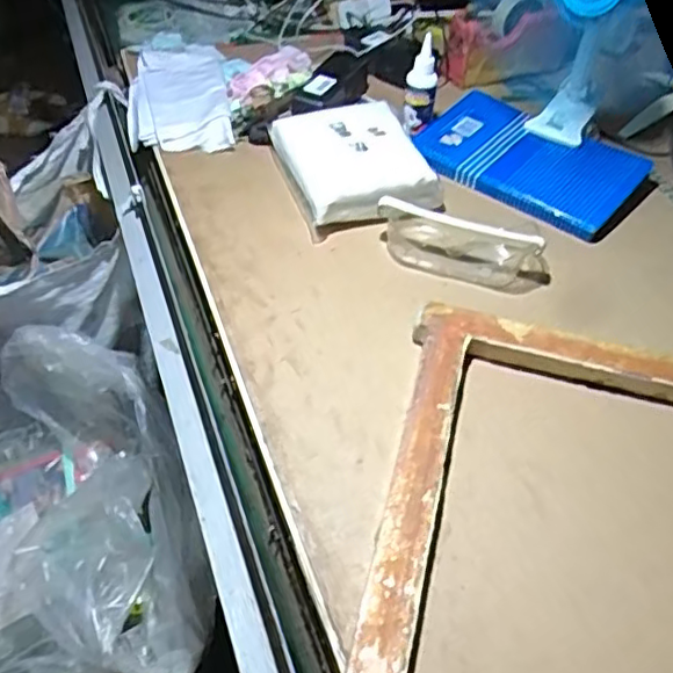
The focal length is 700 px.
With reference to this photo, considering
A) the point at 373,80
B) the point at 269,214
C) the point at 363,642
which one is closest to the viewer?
the point at 363,642

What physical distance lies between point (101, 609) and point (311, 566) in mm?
282

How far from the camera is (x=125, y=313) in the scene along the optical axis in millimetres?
1038

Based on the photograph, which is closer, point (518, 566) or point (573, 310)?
point (518, 566)

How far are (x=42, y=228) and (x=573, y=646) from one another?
94.6 centimetres

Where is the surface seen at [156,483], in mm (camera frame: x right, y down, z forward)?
(-216, 175, 834)

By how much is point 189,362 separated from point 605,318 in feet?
1.53

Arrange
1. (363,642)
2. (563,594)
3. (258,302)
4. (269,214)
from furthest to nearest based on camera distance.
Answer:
(269,214)
(258,302)
(563,594)
(363,642)

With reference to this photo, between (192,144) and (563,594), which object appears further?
(192,144)

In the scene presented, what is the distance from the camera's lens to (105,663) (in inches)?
27.13

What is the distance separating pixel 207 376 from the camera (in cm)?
75.9

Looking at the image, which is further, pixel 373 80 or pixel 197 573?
pixel 373 80

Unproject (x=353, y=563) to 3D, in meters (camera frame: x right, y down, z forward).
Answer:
(0.013, 0.181, 0.563)

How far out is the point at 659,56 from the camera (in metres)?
1.23

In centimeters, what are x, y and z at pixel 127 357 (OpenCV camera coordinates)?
(-27.3, 2.8, 90.9)

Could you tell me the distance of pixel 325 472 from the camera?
0.62m

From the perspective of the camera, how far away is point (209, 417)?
2.384 ft

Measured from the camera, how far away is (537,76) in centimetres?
115.1

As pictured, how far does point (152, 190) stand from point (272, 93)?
24.1 centimetres

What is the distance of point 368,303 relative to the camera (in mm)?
780

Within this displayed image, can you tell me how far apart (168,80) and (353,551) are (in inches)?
32.68

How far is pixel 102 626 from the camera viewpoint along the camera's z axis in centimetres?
70.0

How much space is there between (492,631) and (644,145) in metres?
0.78
